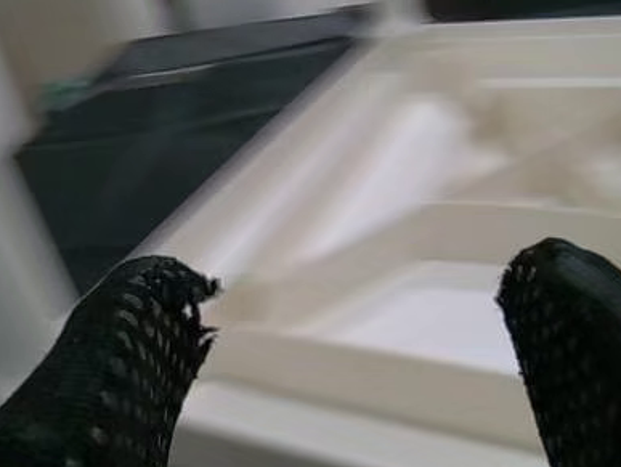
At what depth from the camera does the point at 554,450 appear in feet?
0.265

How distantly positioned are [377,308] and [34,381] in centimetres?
20.8

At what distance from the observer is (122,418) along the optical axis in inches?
2.63

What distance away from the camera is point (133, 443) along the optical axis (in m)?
0.068

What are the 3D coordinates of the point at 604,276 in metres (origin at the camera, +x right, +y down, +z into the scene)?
(0.036, 0.005, 0.081)

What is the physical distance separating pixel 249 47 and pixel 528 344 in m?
0.817

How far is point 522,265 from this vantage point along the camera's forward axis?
94 millimetres

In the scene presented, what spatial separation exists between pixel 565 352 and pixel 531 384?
0.037 ft

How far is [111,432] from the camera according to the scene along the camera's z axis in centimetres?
6.4

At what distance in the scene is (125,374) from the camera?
70 millimetres

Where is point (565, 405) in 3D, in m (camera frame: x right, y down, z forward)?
(0.031, 0.021, 0.078)

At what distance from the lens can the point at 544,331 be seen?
85mm

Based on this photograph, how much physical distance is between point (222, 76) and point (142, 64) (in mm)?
153

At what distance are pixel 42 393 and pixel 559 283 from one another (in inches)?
2.48

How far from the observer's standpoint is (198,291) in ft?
0.314

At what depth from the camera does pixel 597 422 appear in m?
0.071

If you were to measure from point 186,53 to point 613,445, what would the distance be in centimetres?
87.2

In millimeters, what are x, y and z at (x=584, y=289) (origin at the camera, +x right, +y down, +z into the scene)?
(33, 7, 79)
